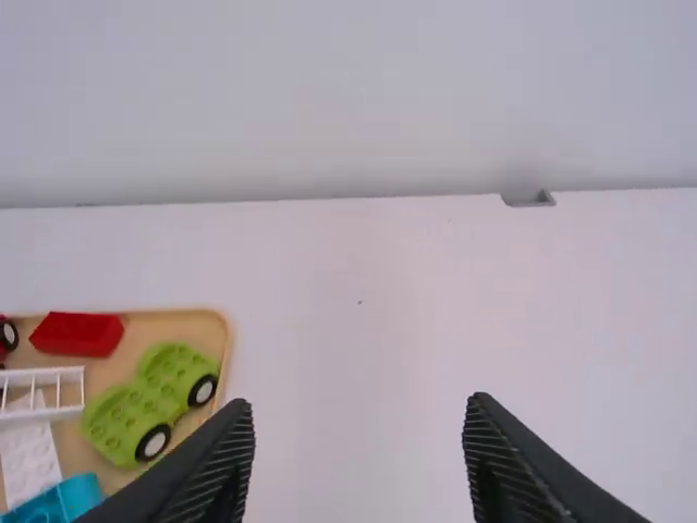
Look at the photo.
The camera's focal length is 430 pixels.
(1) quick q: pixel (x=2, y=374) under 73 cm from the cam?
Solution: Yes.
(2) Would pixel (x=219, y=505) be farther from the viewpoint than pixel (x=539, y=137)?
Solution: No.
(3) Which is the more distant of pixel (x=285, y=260) and pixel (x=366, y=457)?
Solution: Pixel (x=285, y=260).
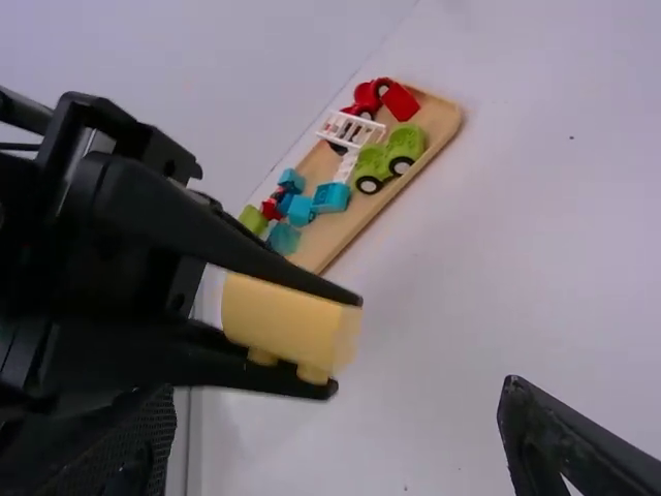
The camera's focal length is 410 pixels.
(4) quick q: pixel (x=386, y=275) under 30 cm from the cam?
Solution: No.
(5) Would pixel (x=421, y=295) be farther from the viewpoint than pixel (x=135, y=29)?
Solution: No.
(6) Which is the more distant of pixel (x=271, y=426) and pixel (x=534, y=290)?
Solution: Pixel (x=271, y=426).
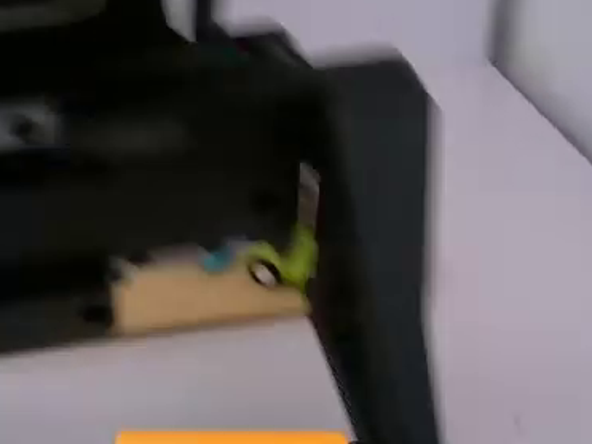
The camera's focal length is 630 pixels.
(7) quick q: pixel (x=138, y=160) under 9 cm from the cam?
Solution: No.
(8) Would pixel (x=316, y=285) be farther from the viewpoint than pixel (x=197, y=321)?
Solution: No.
(9) Which is the more distant of pixel (x=257, y=8) and pixel (x=530, y=363)?
Solution: Pixel (x=257, y=8).
